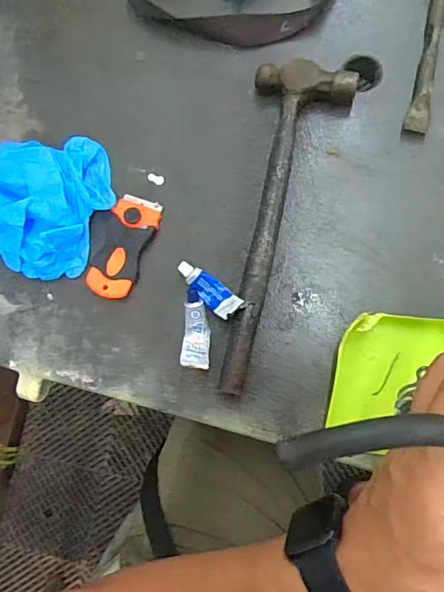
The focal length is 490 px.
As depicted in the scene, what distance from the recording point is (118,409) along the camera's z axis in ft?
3.493

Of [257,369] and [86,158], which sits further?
[86,158]

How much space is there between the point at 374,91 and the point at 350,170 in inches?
3.12

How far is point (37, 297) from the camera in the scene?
0.456 m

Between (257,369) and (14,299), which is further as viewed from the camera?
(14,299)

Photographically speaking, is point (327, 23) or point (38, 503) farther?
point (38, 503)

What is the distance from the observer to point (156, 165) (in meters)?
0.464

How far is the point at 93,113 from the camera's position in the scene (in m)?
0.473

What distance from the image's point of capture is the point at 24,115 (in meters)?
0.486

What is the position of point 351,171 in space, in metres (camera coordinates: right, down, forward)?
(0.114, -0.109, 0.438)

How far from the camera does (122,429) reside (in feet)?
3.466

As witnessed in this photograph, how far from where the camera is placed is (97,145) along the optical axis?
1.527ft

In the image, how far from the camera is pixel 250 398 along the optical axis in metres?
0.409

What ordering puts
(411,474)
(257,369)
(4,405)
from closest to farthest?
(411,474)
(257,369)
(4,405)

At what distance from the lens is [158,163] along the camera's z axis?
46.4 cm

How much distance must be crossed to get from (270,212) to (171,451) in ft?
0.975

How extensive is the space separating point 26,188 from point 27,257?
64 mm

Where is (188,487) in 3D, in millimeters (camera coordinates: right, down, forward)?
(-36, 210, 513)

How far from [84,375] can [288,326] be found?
18.9 cm

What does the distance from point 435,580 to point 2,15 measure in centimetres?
60.9

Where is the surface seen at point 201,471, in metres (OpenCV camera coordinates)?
(-0.023, 0.193, 0.518)

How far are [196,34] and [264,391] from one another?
34.6 centimetres

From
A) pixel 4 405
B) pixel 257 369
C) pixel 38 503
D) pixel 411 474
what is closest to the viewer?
pixel 411 474
